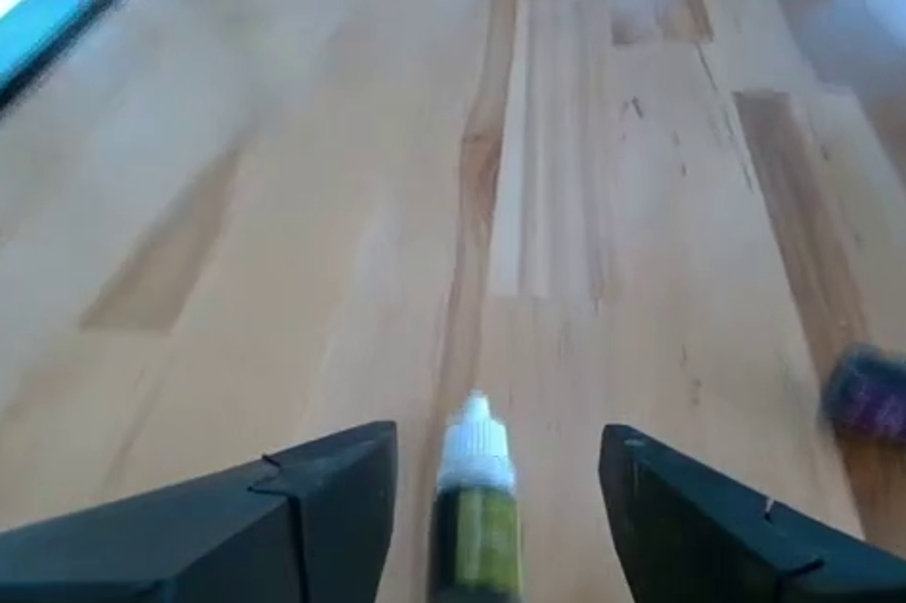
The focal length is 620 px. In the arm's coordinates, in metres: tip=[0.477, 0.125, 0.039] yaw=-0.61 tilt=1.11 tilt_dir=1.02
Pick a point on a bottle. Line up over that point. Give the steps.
Bottle: pixel (472, 533)
Going straight down, the gripper lands at: (515, 530)
Gap right in the picture ≈ -0.009 m
Gap up in the picture ≈ -0.001 m
Picture right, in the arm's axes = (cos(yaw), sin(yaw)) = (cos(-0.61), sin(-0.61)) = (0.820, -0.573)
Picture up, in the arm's axes = (-sin(yaw), cos(yaw)) = (0.573, 0.820)
Move = gap right × picture right + gap up × picture up = -0.009 × (0.820, -0.573) + (-0.001) × (0.573, 0.820) = (-0.008, 0.004) m
Target = tip + move = (0.477, 0.125) + (-0.008, 0.004) = (0.469, 0.129) m
Distance to move = √((-0.008)² + 0.004²) = 0.009 m
Lined up before moving (within 0.02 m)? 0.009 < 0.02, so yes
